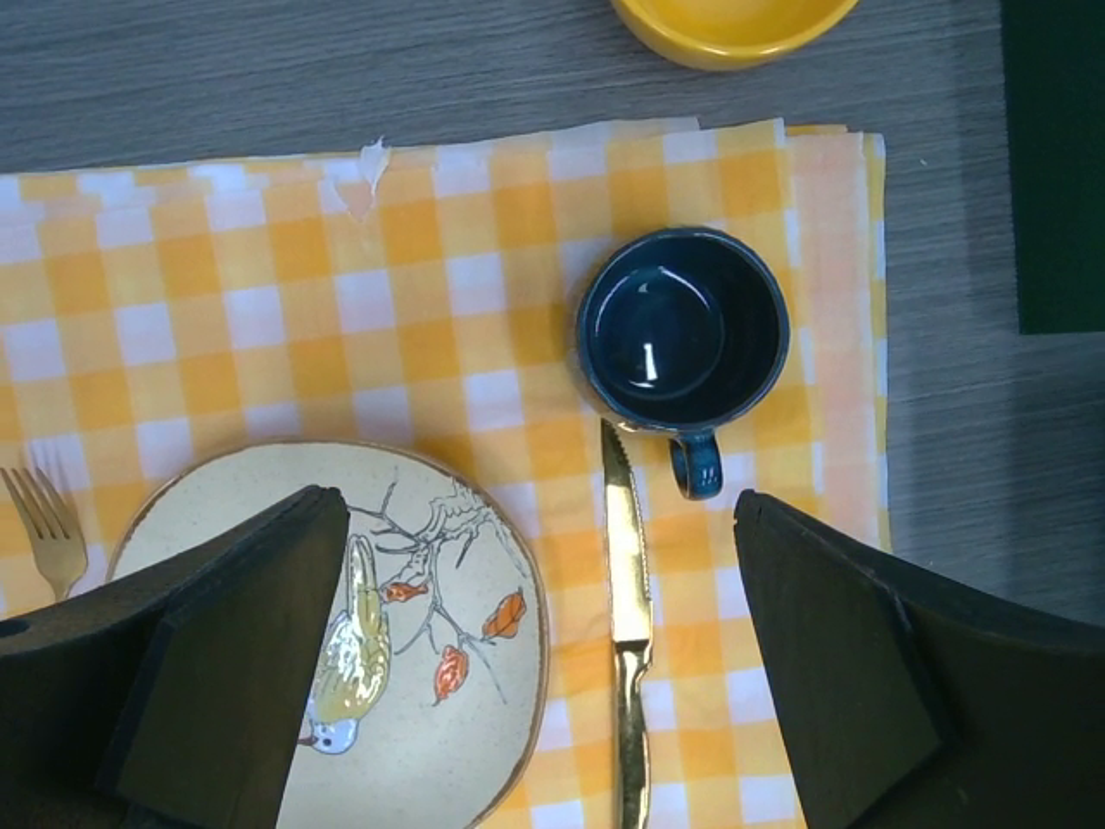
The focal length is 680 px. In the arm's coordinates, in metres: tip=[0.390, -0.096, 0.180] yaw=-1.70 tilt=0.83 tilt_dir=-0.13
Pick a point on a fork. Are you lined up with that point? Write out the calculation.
Fork: at (52, 525)
Spot straight below the gripper: (541, 443)
Offset right in the image ≈ -0.224 m
Offset up in the image ≈ -0.038 m
Image right, in the arm's axes = (cos(yaw), sin(yaw)) = (cos(-1.70), sin(-1.70)) = (-0.129, -0.992)
Image up, in the arm's axes = (-sin(yaw), cos(yaw)) = (0.992, -0.129)
Move = offset right × image right + offset up × image up = -0.224 × (-0.129, -0.992) + (-0.038) × (0.992, -0.129) = (-0.009, 0.227) m
Target = tip + move = (0.390, -0.096) + (-0.009, 0.227) = (0.381, 0.131) m
Length of the move = √((-0.009)² + 0.227²) = 0.227 m
Lined up (within 0.02 m)? 0.227 ≥ 0.02, so no
